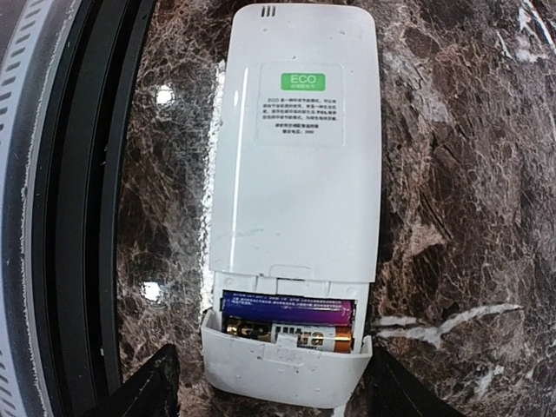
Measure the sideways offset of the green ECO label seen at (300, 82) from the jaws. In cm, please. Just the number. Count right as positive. 1.0
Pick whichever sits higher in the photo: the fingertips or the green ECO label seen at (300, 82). the green ECO label seen at (300, 82)
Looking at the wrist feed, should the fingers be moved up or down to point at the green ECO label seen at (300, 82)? up
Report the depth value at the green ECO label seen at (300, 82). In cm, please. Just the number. 9.3
